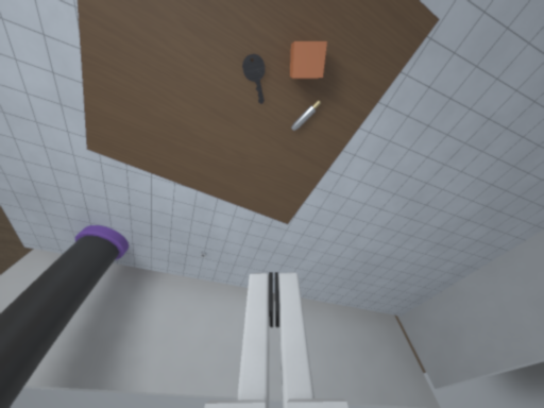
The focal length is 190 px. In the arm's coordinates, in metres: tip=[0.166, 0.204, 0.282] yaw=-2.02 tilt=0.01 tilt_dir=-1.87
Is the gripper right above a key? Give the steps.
Key: at (255, 72)
Spot straight below the gripper: (270, 151)
Error right in the image: about -0.017 m
Error up in the image: about 0.102 m
Image right, in the arm's axes = (cos(yaw), sin(yaw)) = (cos(-2.02), sin(-2.02)) = (-0.434, -0.901)
Image up, in the arm's axes = (-sin(yaw), cos(yaw)) = (0.901, -0.434)
Move = error right * image right + error up * image up = -0.017 * (-0.434, -0.901) + 0.102 * (0.901, -0.434) = (0.099, -0.029) m
New position = tip + move = (0.166, 0.204) + (0.099, -0.029) = (0.265, 0.175) m
Length of the move = sqrt(0.099^2 + (-0.029)^2) = 0.103 m
Lined up (within 0.02 m)? 0.103 >= 0.02, so no
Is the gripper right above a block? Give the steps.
Block: at (307, 58)
Spot straight below the gripper: (270, 151)
Error right in the image: about 0.041 m
Error up in the image: about 0.114 m
Image right, in the arm's axes = (cos(yaw), sin(yaw)) = (cos(-2.02), sin(-2.02)) = (-0.434, -0.901)
Image up, in the arm's axes = (-sin(yaw), cos(yaw)) = (0.901, -0.434)
Move = error right * image right + error up * image up = 0.041 * (-0.434, -0.901) + 0.114 * (0.901, -0.434) = (0.085, -0.086) m
New position = tip + move = (0.166, 0.204) + (0.085, -0.086) = (0.251, 0.118) m
Length of the move = sqrt(0.085^2 + (-0.086)^2) = 0.121 m
Lined up (within 0.02 m)? 0.121 >= 0.02, so no
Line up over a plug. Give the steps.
Plug: at (305, 116)
Spot straight below the gripper: (270, 151)
Error right in the image: about 0.048 m
Error up in the image: about 0.052 m
Image right, in the arm's axes = (cos(yaw), sin(yaw)) = (cos(-2.02), sin(-2.02)) = (-0.434, -0.901)
Image up, in the arm's axes = (-sin(yaw), cos(yaw)) = (0.901, -0.434)
Move = error right * image right + error up * image up = 0.048 * (-0.434, -0.901) + 0.052 * (0.901, -0.434) = (0.026, -0.066) m
New position = tip + move = (0.166, 0.204) + (0.026, -0.066) = (0.192, 0.138) m
Length of the move = sqrt(0.026^2 + (-0.066)^2) = 0.071 m
Lined up before the move (within 0.02 m)? 0.071 >= 0.02, so no
